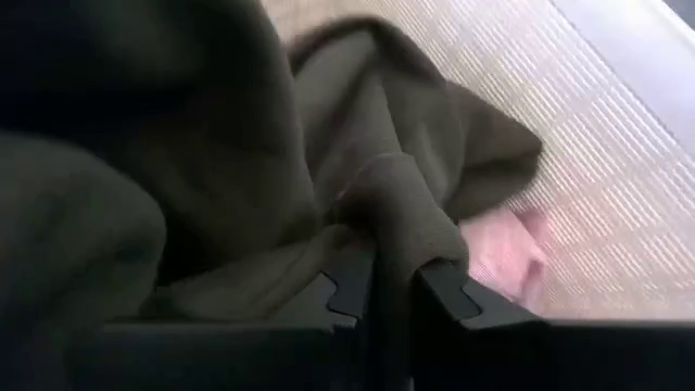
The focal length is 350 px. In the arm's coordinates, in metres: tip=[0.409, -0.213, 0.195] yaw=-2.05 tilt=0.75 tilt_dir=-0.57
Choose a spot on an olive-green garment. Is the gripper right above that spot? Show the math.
Olive-green garment: at (396, 222)
Spot straight below the gripper: (381, 256)
Error right in the picture ≈ 0.001 m
Error up in the picture ≈ 0.005 m
Picture right, in the arm's axes = (cos(yaw), sin(yaw)) = (cos(-2.05), sin(-2.05)) = (-0.461, -0.887)
Picture up, in the arm's axes = (-sin(yaw), cos(yaw)) = (0.887, -0.461)
Move = error right × picture right + error up × picture up = 0.001 × (-0.461, -0.887) + 0.005 × (0.887, -0.461) = (0.004, -0.003) m
New position = tip + move = (0.409, -0.213) + (0.004, -0.003) = (0.413, -0.216) m
Distance to move = √(0.004² + (-0.003)²) = 0.005 m
Lined up (within 0.02 m)? 0.005 < 0.02, so yes
